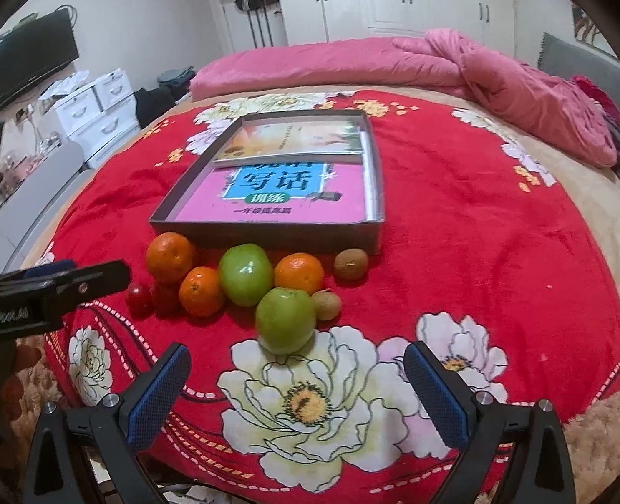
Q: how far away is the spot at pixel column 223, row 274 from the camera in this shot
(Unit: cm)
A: 18.6 cm
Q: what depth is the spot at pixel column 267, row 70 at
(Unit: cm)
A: 66.0 cm
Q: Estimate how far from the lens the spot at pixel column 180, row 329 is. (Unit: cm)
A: 18.4 cm
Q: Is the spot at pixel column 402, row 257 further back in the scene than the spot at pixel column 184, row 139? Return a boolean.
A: False
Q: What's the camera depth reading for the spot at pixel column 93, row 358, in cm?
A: 17.0 cm
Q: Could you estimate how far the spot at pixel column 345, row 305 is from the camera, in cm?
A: 18.4 cm
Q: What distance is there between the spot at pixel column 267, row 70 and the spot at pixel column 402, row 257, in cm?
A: 77.2 cm
